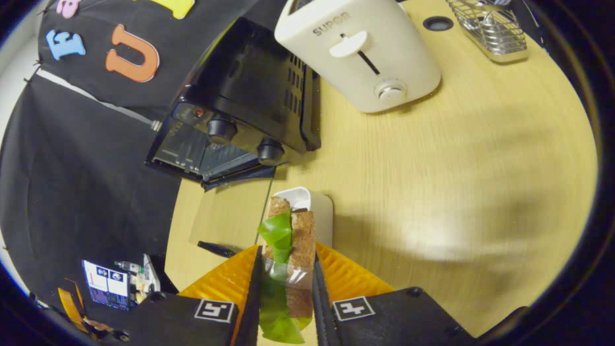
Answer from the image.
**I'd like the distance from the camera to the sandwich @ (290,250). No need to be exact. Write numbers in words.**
One hundred fourteen millimetres.

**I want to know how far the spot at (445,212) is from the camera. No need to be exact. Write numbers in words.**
One hundred seventy-seven millimetres.

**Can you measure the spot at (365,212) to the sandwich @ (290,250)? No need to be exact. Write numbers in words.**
One hundred forty-nine millimetres.

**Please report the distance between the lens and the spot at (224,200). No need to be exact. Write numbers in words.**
Four hundred seventy-one millimetres.

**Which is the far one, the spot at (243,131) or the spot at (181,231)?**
The spot at (181,231).

